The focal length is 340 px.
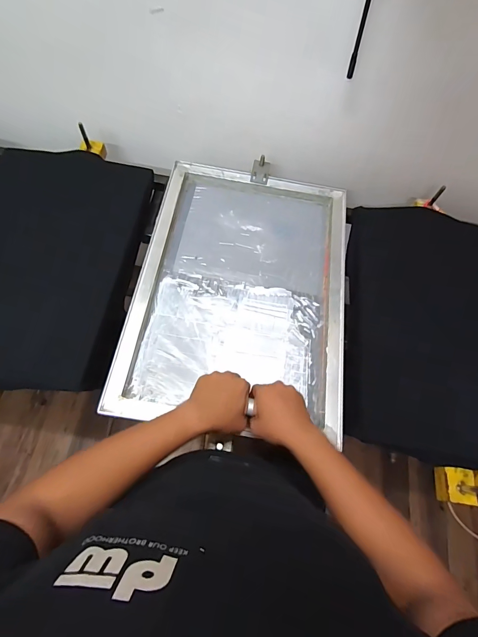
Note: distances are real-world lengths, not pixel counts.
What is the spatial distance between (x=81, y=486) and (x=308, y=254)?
0.677 meters

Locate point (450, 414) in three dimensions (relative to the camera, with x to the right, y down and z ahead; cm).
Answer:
(53.8, 24.5, 85.6)

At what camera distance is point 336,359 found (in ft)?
2.322

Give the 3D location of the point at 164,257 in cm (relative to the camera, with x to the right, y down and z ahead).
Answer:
(-17.8, -14.5, 80.0)

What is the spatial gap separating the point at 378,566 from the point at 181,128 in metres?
1.116

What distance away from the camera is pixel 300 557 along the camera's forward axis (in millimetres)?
283

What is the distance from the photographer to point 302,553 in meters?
0.285

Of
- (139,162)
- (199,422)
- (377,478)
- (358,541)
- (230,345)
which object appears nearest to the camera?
(358,541)

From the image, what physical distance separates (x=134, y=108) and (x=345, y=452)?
1505 mm

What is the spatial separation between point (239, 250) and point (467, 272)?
2.038 feet

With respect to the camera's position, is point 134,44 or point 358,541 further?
point 134,44

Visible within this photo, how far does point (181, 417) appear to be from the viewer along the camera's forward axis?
0.475 m

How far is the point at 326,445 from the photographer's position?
19.37 inches

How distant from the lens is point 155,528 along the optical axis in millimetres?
293

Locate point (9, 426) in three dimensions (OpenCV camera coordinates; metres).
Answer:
(-0.953, 0.450, 1.396)

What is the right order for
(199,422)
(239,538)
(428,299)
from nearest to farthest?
(239,538), (199,422), (428,299)

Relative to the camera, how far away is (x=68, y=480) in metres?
0.380

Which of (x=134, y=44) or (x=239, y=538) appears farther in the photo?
(x=134, y=44)

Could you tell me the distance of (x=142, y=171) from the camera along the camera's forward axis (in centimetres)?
90.1

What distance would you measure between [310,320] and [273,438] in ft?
1.072

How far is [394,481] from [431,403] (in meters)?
0.714

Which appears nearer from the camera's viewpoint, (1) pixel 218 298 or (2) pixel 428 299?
(1) pixel 218 298

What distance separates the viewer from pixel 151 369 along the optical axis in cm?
68.9
